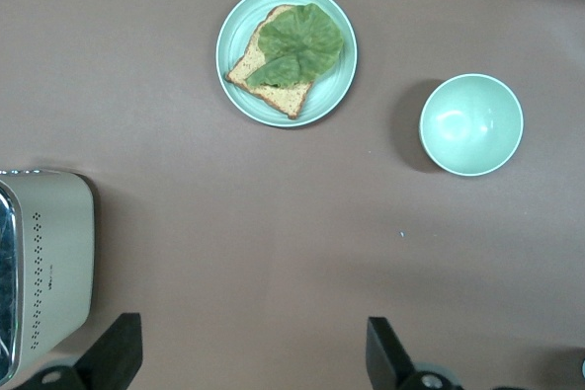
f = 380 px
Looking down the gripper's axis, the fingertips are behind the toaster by 10.5 inches.
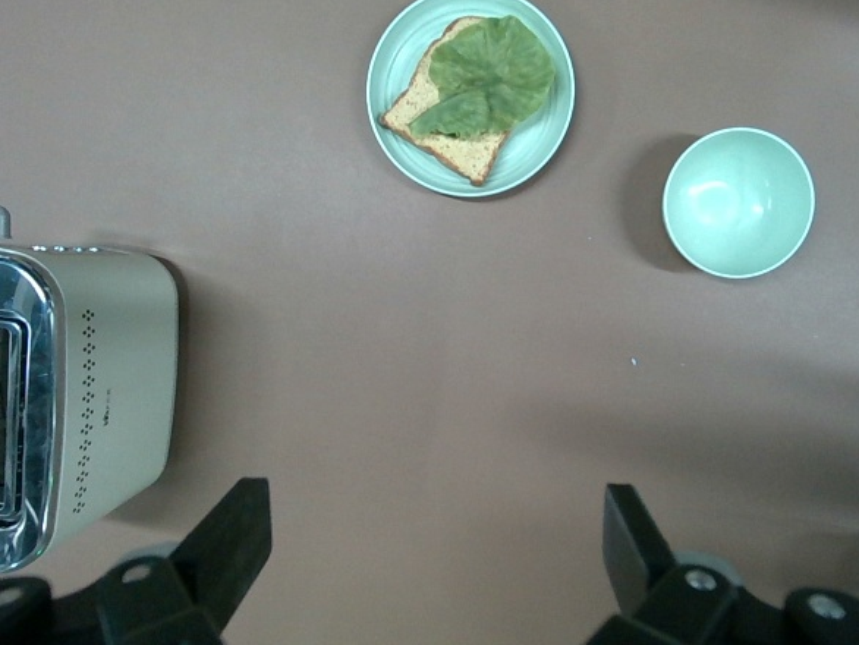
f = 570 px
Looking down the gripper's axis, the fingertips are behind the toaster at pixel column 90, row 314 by 11.2 inches.
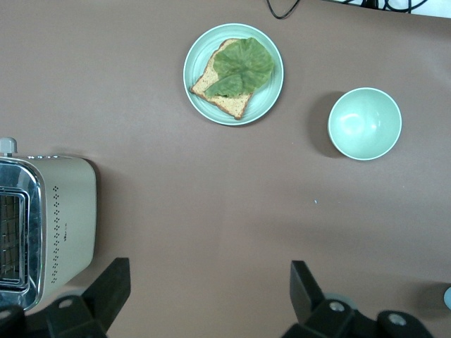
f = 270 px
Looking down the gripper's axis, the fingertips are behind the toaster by 10.5 inches.
